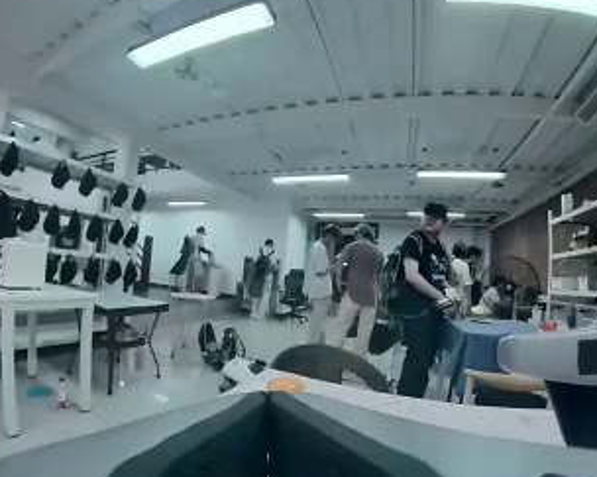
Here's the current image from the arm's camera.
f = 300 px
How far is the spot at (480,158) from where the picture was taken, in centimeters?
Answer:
about 424.5 centimeters
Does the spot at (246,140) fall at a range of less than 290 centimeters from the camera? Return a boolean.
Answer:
false
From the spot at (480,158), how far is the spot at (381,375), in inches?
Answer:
about 167.1 inches
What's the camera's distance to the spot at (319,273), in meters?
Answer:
about 3.475 meters
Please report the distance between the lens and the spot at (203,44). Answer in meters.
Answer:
about 1.831 meters
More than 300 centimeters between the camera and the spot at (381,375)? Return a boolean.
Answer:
false
